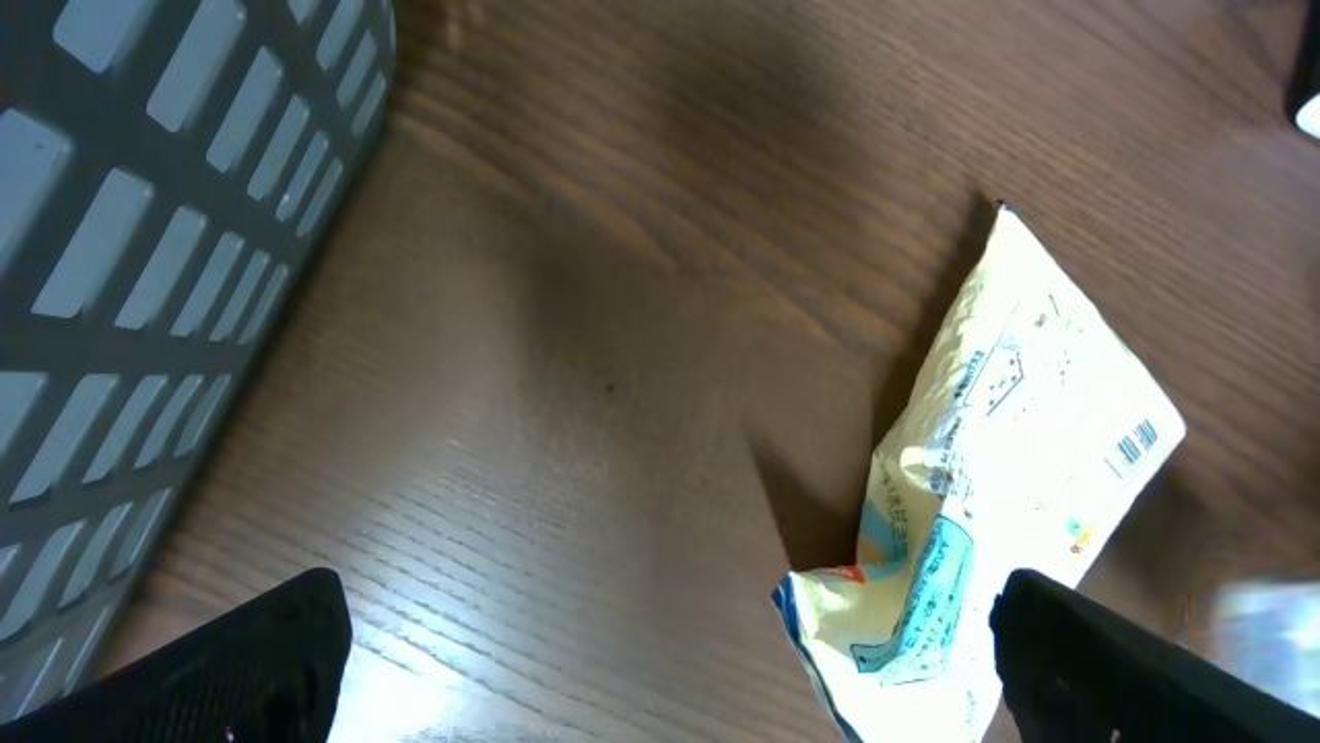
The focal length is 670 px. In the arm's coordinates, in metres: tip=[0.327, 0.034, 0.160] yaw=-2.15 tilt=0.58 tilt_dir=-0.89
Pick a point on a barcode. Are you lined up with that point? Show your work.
Barcode: at (1135, 444)
Spot straight below the gripper: (576, 497)
Error right in the image ≈ 0.218 m
Error up in the image ≈ 0.023 m
Image right, in the arm's axes = (cos(yaw), sin(yaw)) = (cos(-2.15), sin(-2.15)) = (-0.547, -0.837)
Image up, in the arm's axes = (-sin(yaw), cos(yaw)) = (0.837, -0.547)
Move = error right × image right + error up × image up = 0.218 × (-0.547, -0.837) + 0.023 × (0.837, -0.547) = (-0.100, -0.195) m
Target = tip + move = (0.327, 0.034) + (-0.100, -0.195) = (0.227, -0.161) m
Distance to move = √((-0.100)² + (-0.195)²) = 0.219 m
Lined up (within 0.02 m)? 0.219 ≥ 0.02, so no
